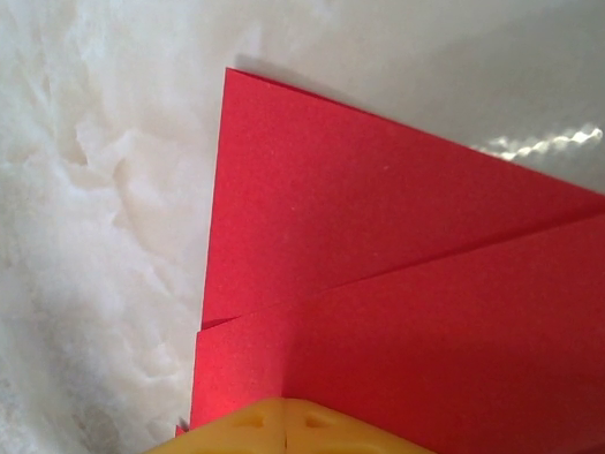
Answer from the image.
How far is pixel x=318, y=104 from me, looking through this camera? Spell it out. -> three inches
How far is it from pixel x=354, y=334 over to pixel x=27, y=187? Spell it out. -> five inches
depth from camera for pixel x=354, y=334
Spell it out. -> three inches
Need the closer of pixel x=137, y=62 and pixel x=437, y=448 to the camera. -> pixel x=437, y=448
